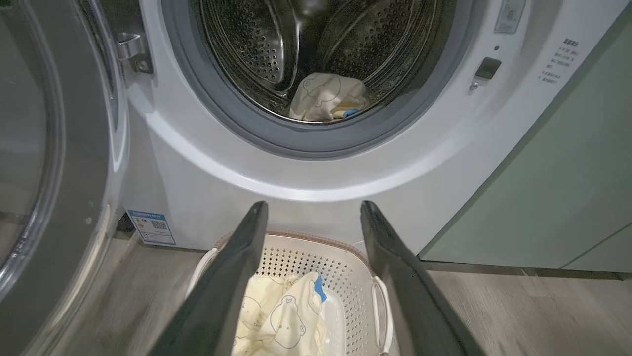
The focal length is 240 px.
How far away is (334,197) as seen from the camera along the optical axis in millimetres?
397

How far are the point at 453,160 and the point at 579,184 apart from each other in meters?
0.245

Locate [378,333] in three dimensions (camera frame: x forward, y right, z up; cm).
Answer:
(35.1, 9.4, -23.4)

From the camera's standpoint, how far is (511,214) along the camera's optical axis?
425 mm

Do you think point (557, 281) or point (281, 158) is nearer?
point (281, 158)

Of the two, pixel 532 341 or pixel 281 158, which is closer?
pixel 281 158

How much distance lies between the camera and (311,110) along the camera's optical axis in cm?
38.9

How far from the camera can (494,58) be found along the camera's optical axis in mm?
259

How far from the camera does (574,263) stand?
1.860 feet

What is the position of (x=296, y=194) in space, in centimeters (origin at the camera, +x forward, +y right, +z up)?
(39.8, -2.9, -3.4)

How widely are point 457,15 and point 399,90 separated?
10.5 cm

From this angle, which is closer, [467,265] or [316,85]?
[316,85]

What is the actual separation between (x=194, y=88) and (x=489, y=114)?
36.2cm

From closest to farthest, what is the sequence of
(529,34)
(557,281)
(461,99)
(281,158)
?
1. (529,34)
2. (461,99)
3. (281,158)
4. (557,281)

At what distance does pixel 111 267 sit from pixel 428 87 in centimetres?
67.5

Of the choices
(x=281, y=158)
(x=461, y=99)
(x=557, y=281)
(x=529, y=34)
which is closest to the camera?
(x=529, y=34)

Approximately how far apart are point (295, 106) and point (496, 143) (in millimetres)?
293

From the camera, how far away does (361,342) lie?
0.389 m

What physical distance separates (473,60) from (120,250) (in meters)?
0.728

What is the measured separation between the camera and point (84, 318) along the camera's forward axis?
16.53 inches

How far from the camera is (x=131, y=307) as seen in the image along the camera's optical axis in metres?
0.448

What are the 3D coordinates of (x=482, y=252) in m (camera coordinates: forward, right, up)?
(0.519, 0.367, -0.174)

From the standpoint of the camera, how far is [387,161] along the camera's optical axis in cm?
36.1
